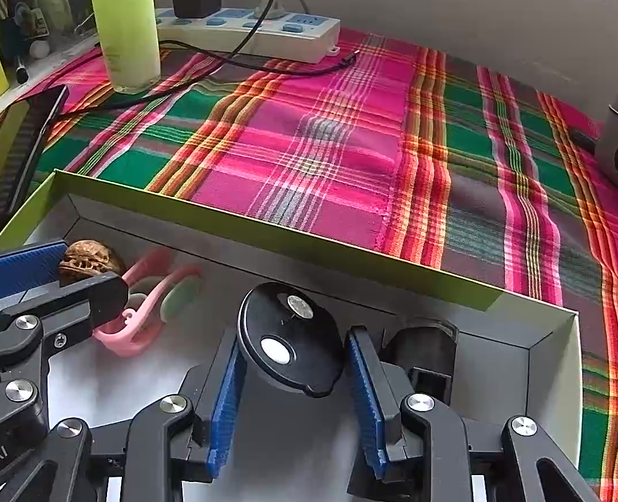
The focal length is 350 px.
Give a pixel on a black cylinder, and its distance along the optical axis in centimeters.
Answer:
[427,346], 11.2 centimeters

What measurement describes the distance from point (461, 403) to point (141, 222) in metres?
0.155

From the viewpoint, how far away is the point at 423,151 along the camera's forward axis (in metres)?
0.211

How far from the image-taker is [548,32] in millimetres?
309

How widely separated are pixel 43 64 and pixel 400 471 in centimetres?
53.8

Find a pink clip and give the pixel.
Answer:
[146,317]

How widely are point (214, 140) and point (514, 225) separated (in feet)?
0.612

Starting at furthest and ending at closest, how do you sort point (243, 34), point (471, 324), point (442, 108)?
point (243, 34) → point (442, 108) → point (471, 324)

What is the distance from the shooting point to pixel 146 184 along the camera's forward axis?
180 mm

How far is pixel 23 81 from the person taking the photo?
0.287m

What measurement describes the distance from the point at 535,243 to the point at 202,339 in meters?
0.181

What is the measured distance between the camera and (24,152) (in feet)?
0.601

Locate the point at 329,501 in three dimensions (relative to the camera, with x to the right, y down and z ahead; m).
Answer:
(0.008, 0.086, 0.099)

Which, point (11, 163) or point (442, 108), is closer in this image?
point (11, 163)

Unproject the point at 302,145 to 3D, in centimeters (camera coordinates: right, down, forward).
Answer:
(-0.4, -6.3, 20.5)

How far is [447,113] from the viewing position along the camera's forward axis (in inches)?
9.77

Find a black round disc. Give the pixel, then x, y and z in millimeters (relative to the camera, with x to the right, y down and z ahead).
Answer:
(289, 346), at (-6, 30, 108)

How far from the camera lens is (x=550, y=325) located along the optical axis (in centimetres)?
11.4

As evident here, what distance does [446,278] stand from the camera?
11.5 cm

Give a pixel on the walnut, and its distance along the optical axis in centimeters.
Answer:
(92, 260), 12.4 centimeters
